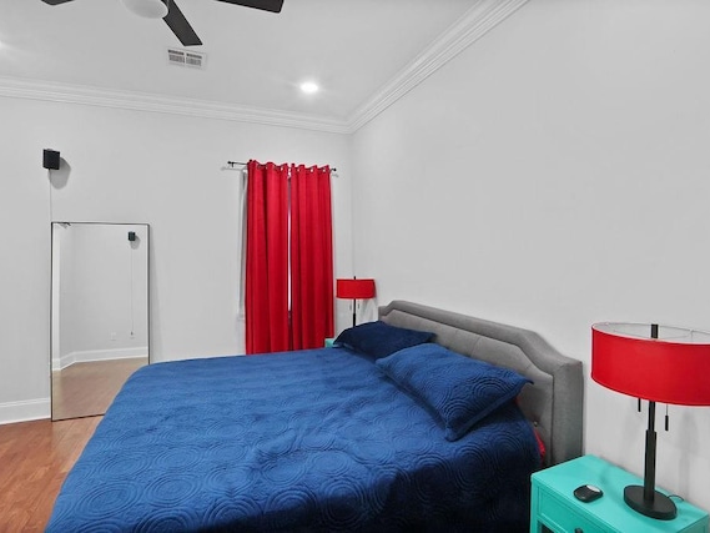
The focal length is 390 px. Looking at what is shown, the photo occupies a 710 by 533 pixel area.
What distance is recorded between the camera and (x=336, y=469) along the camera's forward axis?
1421 millimetres

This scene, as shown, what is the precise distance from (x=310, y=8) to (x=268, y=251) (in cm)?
213

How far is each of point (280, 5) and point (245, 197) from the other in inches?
90.4

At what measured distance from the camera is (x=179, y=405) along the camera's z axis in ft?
6.50

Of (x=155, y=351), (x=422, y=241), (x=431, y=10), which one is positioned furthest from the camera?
(x=155, y=351)

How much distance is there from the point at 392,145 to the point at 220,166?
168 cm

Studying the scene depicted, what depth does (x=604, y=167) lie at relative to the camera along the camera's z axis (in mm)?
1710

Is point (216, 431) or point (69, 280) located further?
point (69, 280)

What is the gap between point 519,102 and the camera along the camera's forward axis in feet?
6.97

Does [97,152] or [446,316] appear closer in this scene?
[446,316]

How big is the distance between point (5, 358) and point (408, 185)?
3.65 meters

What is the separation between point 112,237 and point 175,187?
2.31 feet

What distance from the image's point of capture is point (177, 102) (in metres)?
3.58

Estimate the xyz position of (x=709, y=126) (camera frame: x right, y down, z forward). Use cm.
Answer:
(121, -48, 137)

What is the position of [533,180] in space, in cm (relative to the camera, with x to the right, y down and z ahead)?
(93, -45, 206)

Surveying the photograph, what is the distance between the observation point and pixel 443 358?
2.08 meters

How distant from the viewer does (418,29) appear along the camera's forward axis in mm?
2526

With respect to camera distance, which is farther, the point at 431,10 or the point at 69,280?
the point at 69,280

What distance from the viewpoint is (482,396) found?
1.72 meters

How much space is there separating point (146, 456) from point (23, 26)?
9.04 ft

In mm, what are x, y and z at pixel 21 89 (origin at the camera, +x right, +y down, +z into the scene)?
(-2749, -1462, 3159)

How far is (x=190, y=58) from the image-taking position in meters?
2.85

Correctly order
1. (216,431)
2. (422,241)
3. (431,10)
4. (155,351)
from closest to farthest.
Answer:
(216,431) → (431,10) → (422,241) → (155,351)
